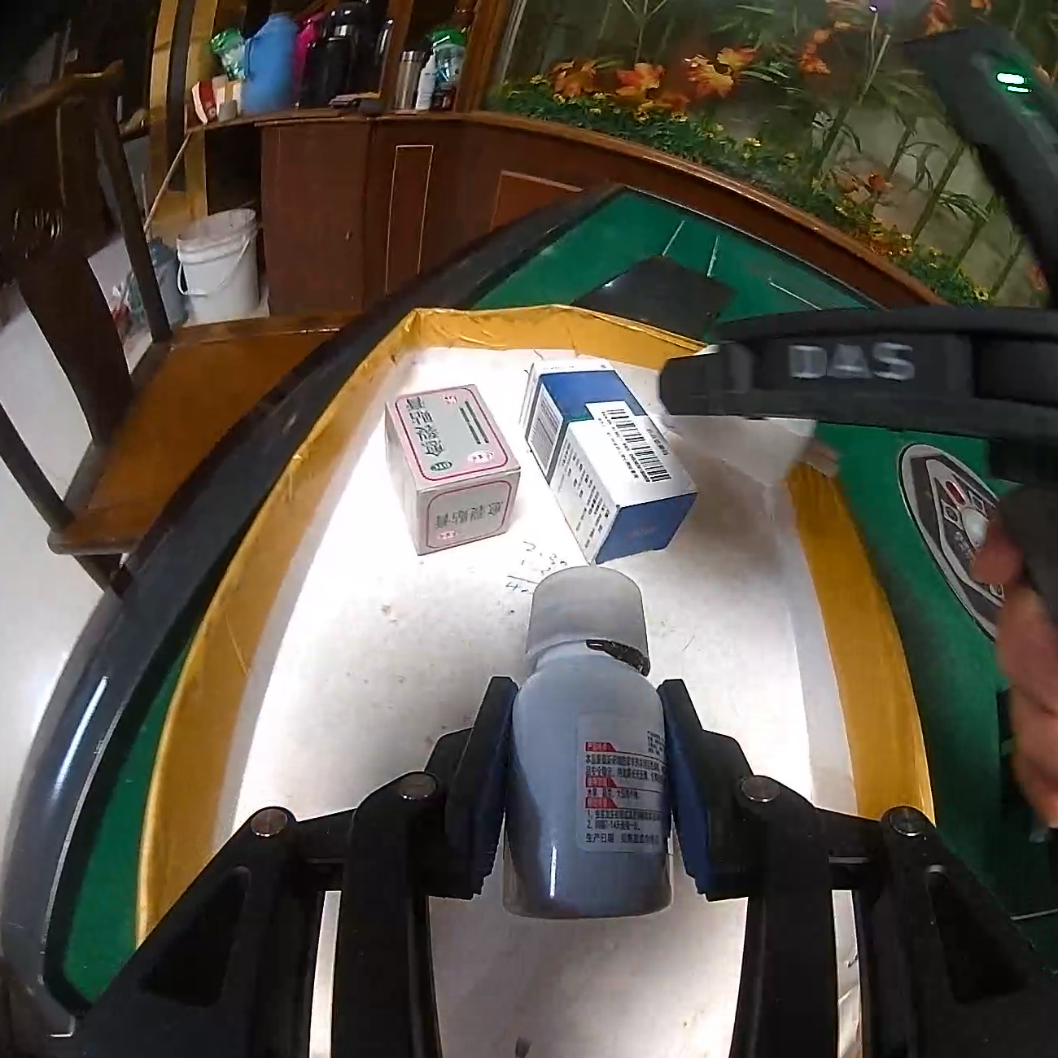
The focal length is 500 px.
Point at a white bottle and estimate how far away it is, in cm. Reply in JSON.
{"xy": [589, 776], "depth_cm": 8.7}
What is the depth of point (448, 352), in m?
0.205
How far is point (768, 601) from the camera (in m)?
0.188
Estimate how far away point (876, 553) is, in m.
0.229
